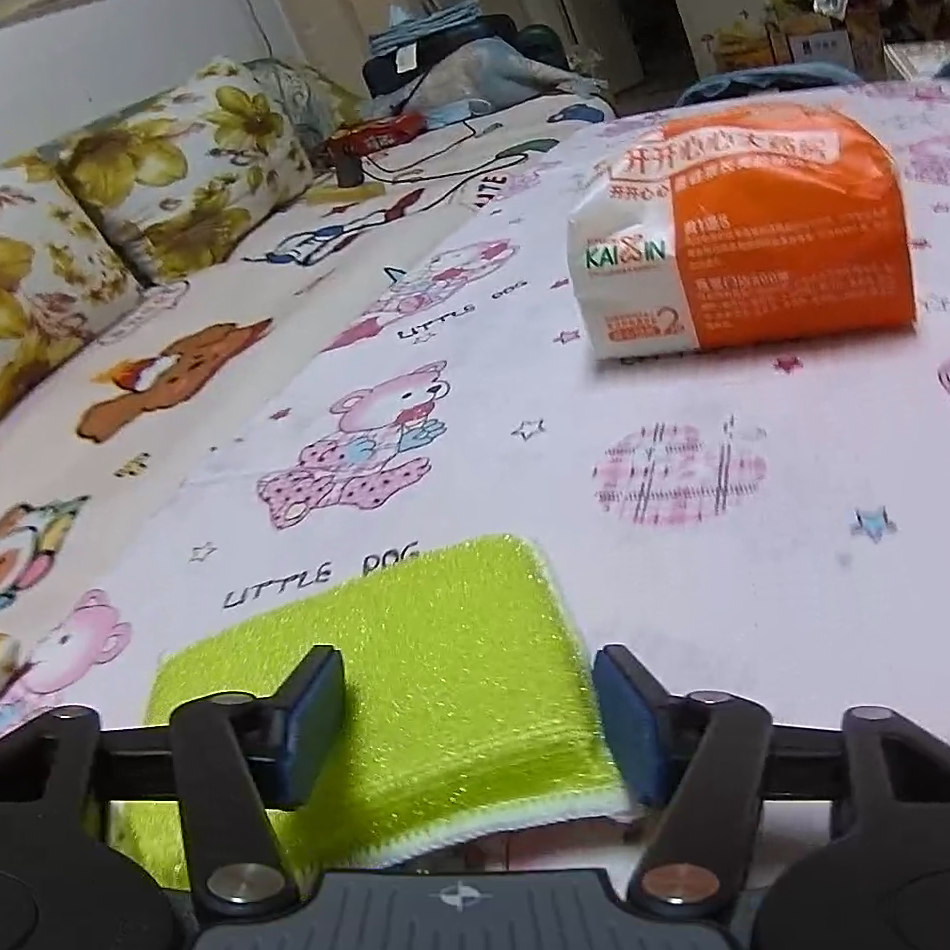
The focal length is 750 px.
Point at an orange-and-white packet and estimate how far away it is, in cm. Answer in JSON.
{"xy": [750, 221], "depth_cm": 21.0}
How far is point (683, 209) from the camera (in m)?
0.22
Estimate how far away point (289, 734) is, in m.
0.10
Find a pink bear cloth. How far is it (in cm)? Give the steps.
Pixel: (361, 465)
Edge pixels: (257, 488), (441, 422)
Apparent span = √((441 - 257)² + (488 - 422)²) = 195 px
Physical span ≈ 7.3 cm
Depth = focal length · physical span / apparent span = 750 · 7.3 / 195 = 28.1 cm
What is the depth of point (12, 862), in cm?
5.1
